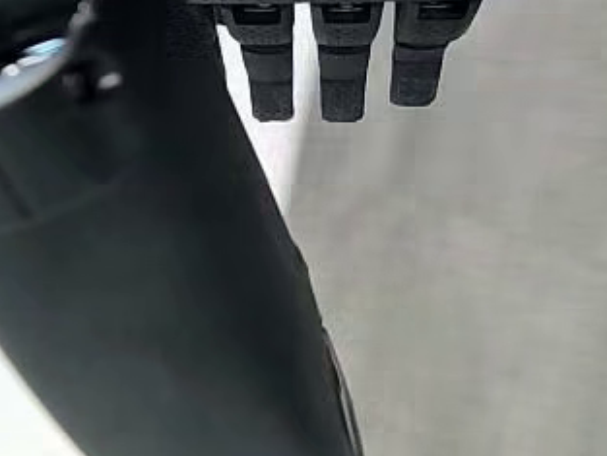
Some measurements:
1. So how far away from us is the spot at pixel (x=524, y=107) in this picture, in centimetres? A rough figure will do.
73 cm
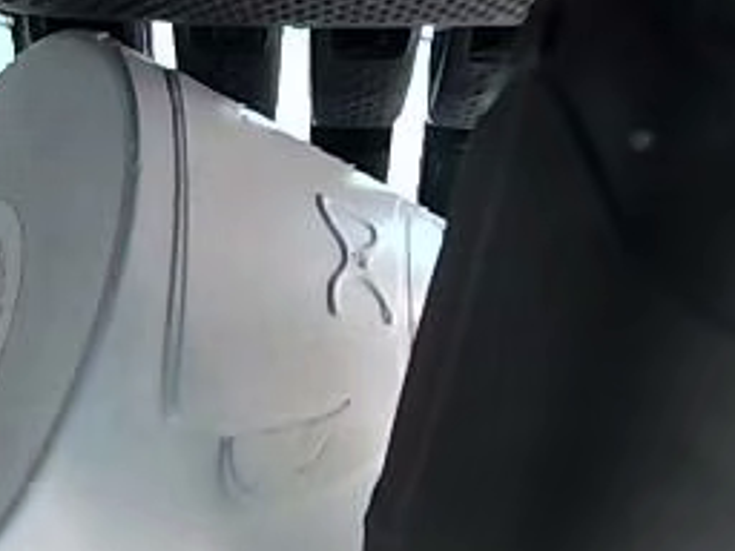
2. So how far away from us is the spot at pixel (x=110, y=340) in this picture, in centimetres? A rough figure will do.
7 cm
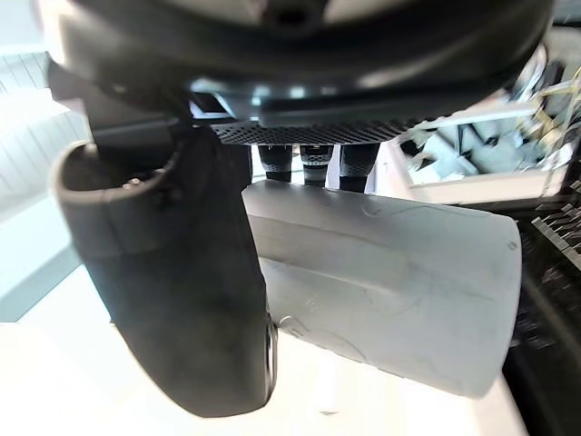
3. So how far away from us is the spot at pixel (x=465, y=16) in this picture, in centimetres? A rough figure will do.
4 cm
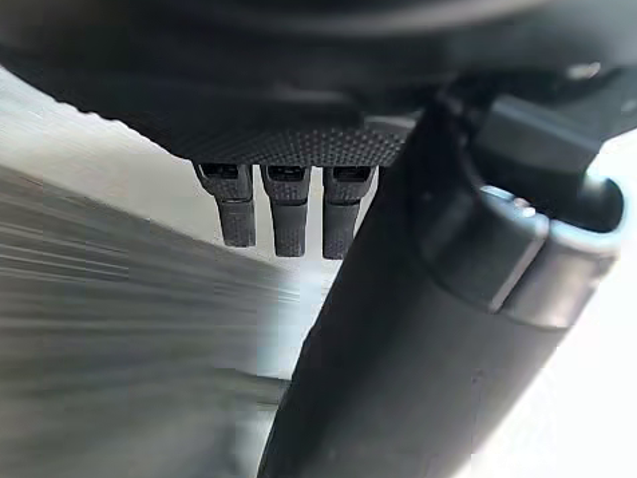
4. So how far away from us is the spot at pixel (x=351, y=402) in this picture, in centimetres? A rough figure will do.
6 cm
